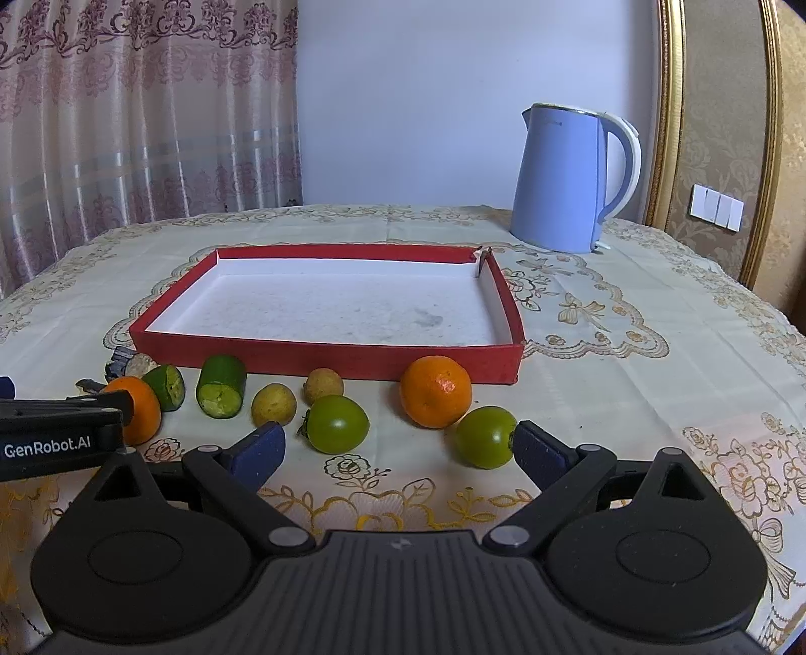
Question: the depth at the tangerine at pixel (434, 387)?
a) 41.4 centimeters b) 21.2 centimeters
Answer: b) 21.2 centimeters

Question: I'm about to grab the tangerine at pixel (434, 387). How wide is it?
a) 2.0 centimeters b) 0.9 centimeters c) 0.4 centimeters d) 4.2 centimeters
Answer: d) 4.2 centimeters

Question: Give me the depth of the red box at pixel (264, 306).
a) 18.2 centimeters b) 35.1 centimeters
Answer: b) 35.1 centimeters

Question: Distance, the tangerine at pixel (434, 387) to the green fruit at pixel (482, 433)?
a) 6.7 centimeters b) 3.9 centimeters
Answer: b) 3.9 centimeters

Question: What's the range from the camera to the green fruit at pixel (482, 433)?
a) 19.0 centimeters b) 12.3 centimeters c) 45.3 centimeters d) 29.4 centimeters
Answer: a) 19.0 centimeters

